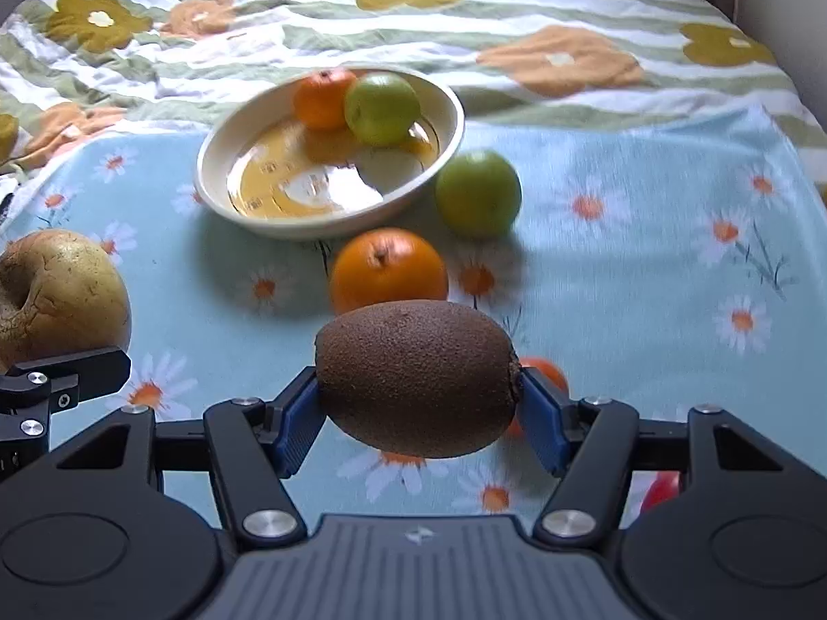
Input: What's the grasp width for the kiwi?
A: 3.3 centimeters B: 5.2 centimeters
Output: B
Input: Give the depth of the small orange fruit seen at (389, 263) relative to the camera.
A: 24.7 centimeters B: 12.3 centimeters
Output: A
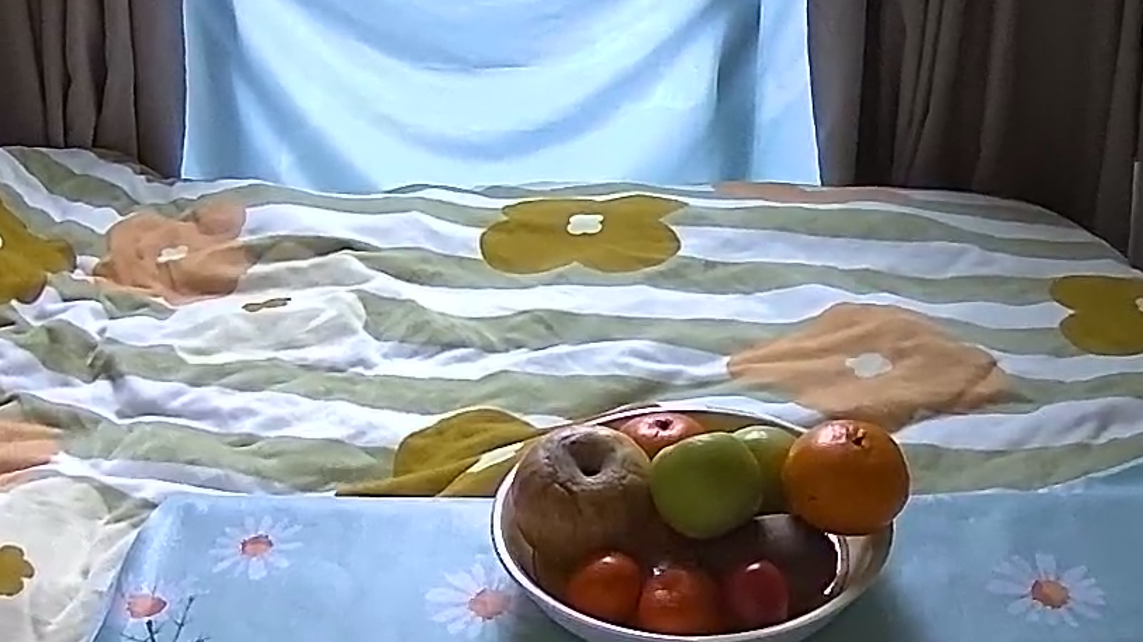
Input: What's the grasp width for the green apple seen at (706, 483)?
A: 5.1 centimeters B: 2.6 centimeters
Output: A
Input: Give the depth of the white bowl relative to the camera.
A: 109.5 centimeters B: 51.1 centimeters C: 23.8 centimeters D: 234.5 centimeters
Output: B
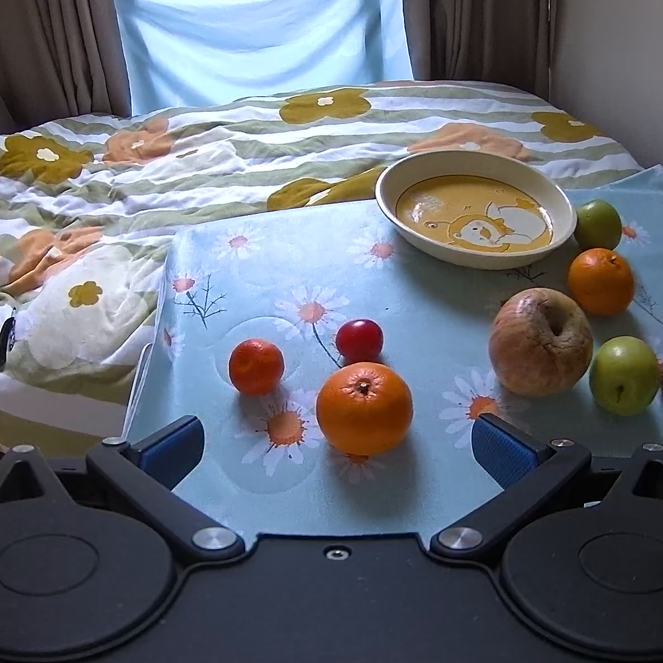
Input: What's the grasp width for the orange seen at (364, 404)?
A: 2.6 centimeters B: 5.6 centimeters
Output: B
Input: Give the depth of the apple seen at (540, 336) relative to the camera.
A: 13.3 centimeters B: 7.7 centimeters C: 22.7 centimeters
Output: C
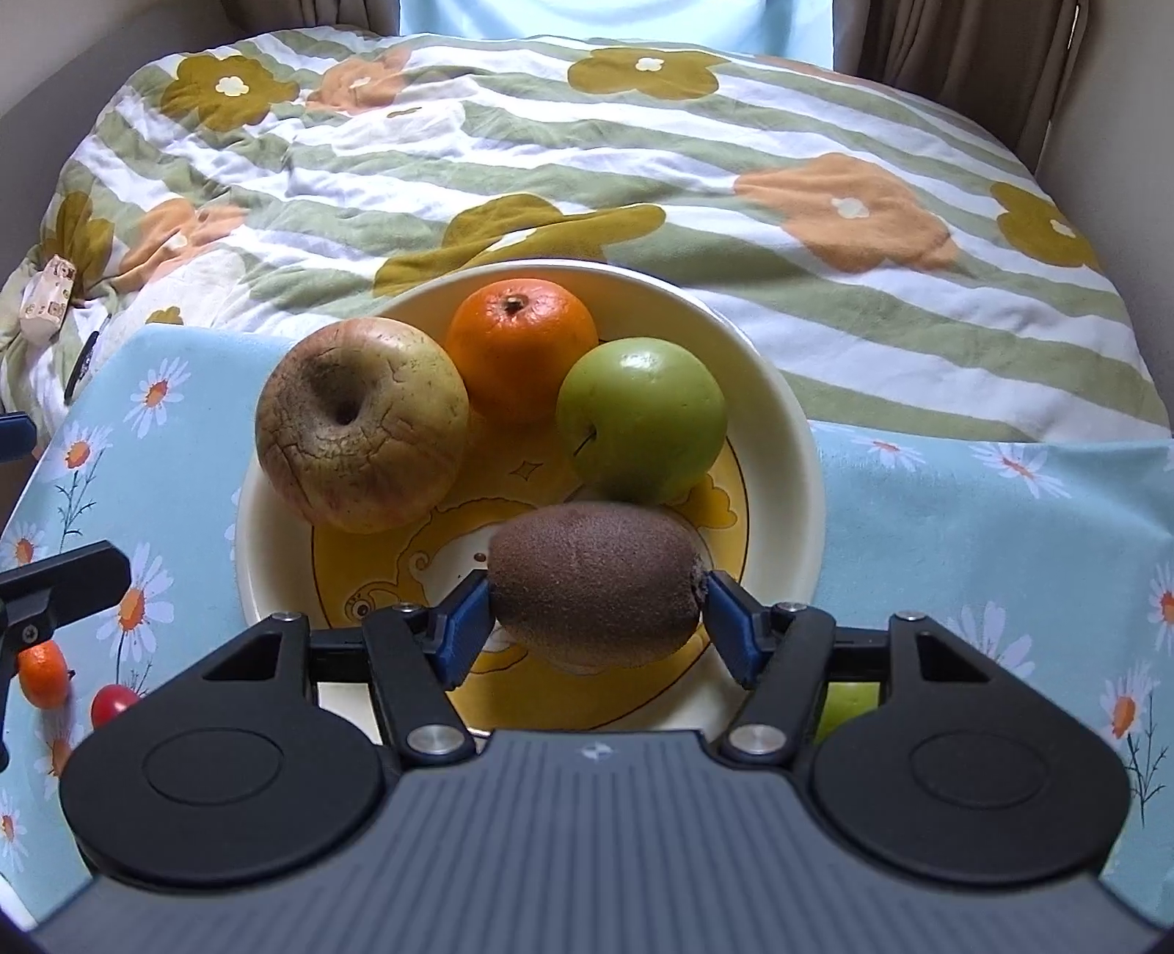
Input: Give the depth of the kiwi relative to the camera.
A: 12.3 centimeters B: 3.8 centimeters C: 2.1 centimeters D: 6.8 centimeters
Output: A
